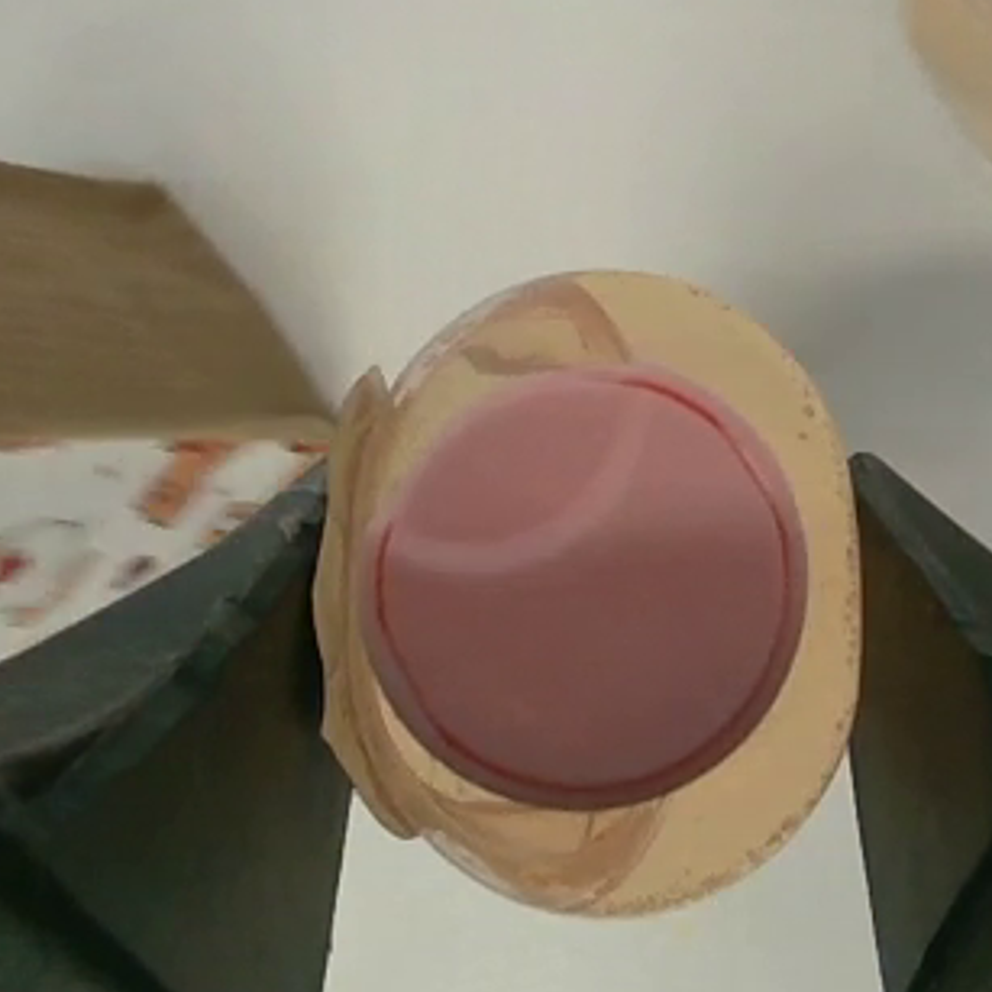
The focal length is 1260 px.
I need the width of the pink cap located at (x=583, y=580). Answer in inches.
1.4
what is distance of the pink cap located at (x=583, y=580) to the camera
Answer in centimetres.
9.9
